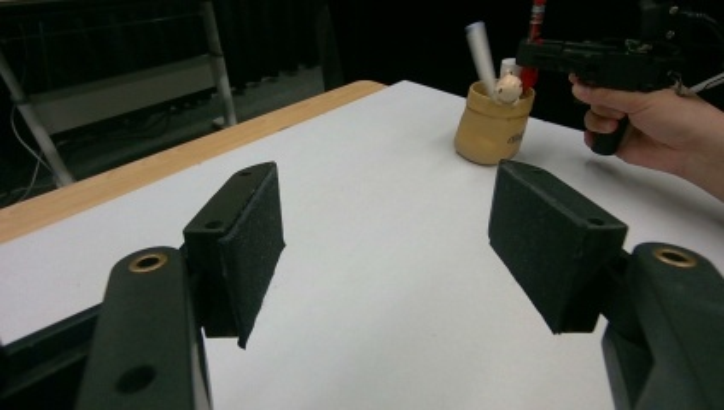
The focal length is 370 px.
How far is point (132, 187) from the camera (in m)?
0.42
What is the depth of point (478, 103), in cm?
40.3
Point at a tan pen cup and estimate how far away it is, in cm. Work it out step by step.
Pixel: (490, 127)
Edges: (463, 114), (524, 132)
Span in pixels = sqrt((524 - 463)^2 + (132 - 114)^2) = 64 px
True span: about 7.1 cm
Depth = focal length * true span / span in pixels = 370 * 7.1 / 64 = 41.0 cm
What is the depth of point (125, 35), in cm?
178.4
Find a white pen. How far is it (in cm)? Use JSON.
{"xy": [475, 33], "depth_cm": 40.1}
